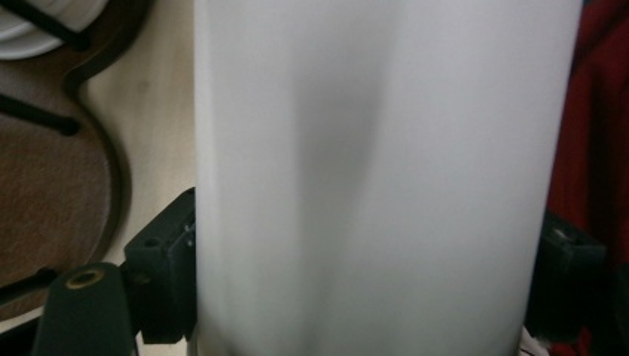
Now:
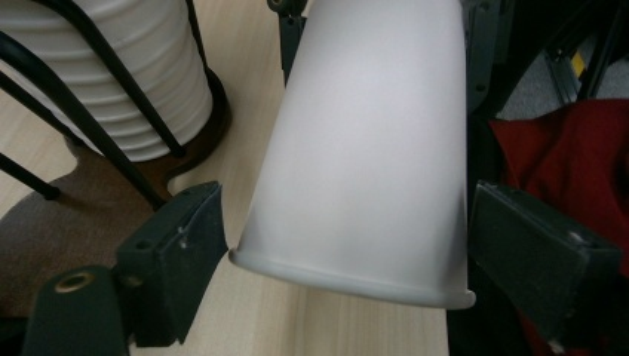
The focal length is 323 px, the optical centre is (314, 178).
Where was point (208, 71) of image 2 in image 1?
out of view
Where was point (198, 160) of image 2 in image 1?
[114, 53]
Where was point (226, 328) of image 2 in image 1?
hidden
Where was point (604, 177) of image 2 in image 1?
out of view
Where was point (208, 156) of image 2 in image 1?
[130, 45]
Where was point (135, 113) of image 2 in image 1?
out of view
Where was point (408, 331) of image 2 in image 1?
hidden
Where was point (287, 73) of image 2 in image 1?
moved
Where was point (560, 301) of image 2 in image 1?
on the gripper
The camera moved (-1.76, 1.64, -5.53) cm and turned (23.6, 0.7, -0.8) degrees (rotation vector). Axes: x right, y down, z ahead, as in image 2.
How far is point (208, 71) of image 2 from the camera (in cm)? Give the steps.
Match in image 1: out of view, so can't triangulate
Depth by eye ≈ 23.8 cm
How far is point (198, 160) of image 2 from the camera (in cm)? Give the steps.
Match in image 1: (114, 53)
Lens distortion: small
Without the rotation = (114, 53) rotated by (-23.6, -0.7, 0.8) degrees = (123, 189)
Disparity in x = 123 - 198 = -75 px
Pixels from centre = 123 - 314 = -191 px
Depth = (focal length × move right - pixels from centre × move ahead) / disparity = (323 × (-1.76) - (-191) × (-5.53)) / (-75) = (-568.48 - 1056.23) / (-75) = -1624.71 / (-75) = 21.7 cm
